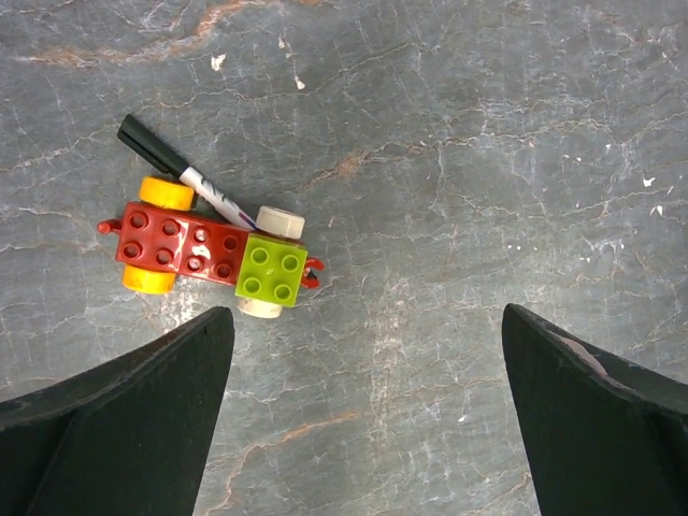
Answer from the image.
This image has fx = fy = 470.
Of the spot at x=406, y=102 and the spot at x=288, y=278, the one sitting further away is the spot at x=406, y=102.
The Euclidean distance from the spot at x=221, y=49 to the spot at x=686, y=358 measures 42 cm.
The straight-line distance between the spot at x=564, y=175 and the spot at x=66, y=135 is 32 cm.
